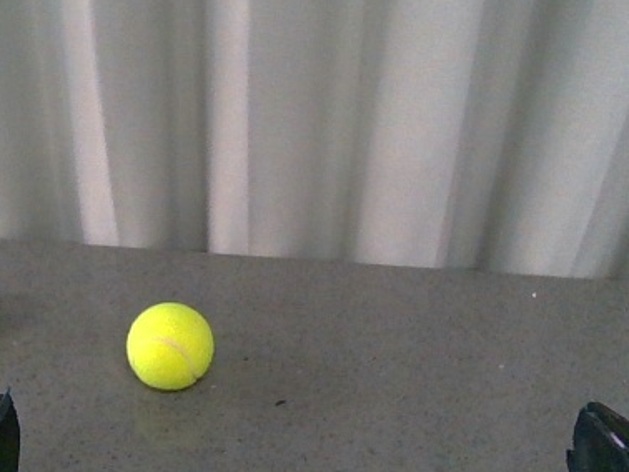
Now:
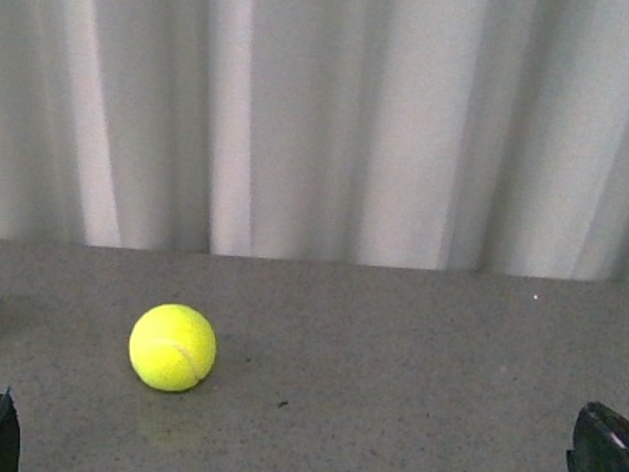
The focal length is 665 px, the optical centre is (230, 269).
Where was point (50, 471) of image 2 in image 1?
[48, 470]
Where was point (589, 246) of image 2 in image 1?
[588, 244]
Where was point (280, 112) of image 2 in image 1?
[277, 110]
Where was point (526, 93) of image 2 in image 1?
[524, 91]
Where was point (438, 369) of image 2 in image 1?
[436, 367]
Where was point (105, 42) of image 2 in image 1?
[102, 40]
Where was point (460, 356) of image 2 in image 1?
[458, 354]
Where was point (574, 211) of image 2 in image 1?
[573, 209]
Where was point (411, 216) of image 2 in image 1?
[410, 214]
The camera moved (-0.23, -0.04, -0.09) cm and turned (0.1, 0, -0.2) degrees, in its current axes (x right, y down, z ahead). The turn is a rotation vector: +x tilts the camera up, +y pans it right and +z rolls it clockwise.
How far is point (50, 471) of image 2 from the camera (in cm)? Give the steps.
Match in image 1: (48, 470)
Lens distortion: small
Without the rotation = (48, 470) rotated by (-0.1, 0, 0.2) degrees = (47, 471)
Shift in x = 47 − 50 = -3 px, too small to triangulate
Depth ≈ 45.4 cm
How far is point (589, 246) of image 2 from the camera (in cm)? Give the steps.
Match in image 1: (588, 244)
Lens distortion: small
Without the rotation = (588, 244) rotated by (-0.1, 0, 0.2) degrees = (588, 246)
Shift in x = 588 − 589 = -1 px, too small to triangulate
Depth ≈ 68.9 cm
